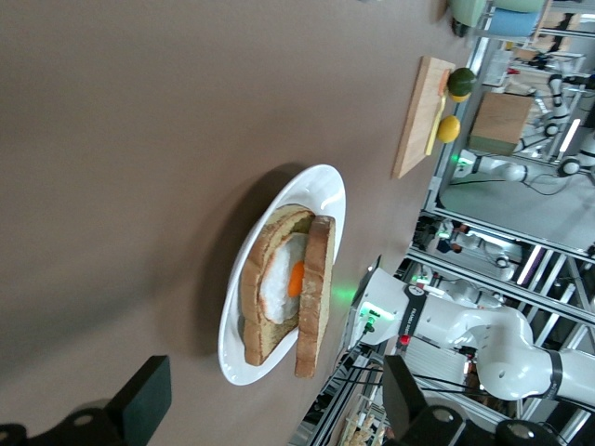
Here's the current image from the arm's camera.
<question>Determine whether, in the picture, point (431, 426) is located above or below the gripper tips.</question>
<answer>below</answer>
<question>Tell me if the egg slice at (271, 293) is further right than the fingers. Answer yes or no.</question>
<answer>no</answer>
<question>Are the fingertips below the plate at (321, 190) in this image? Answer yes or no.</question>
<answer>yes</answer>
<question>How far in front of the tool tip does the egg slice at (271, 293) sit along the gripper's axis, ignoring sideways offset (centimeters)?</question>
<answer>15.0 centimeters</answer>
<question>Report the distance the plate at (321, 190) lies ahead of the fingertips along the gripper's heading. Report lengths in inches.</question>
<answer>8.1 inches</answer>
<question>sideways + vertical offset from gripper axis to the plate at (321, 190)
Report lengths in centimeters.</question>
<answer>3.1 centimeters to the right, 8.1 centimeters up</answer>
